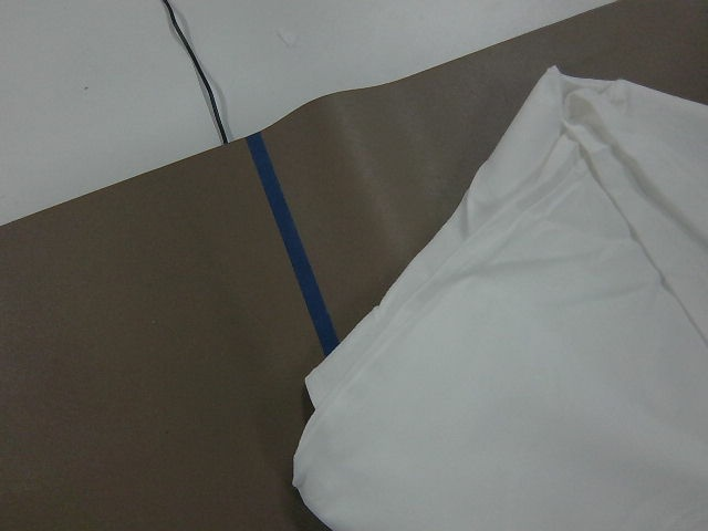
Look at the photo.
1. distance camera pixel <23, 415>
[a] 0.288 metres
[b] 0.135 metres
a
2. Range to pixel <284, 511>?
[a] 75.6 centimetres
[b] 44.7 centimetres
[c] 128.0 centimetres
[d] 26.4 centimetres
d
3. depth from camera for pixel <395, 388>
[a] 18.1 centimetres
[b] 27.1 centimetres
b
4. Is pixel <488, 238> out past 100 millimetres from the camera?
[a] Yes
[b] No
a
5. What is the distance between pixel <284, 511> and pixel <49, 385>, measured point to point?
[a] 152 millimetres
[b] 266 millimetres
a
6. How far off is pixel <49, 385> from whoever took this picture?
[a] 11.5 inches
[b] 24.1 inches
a
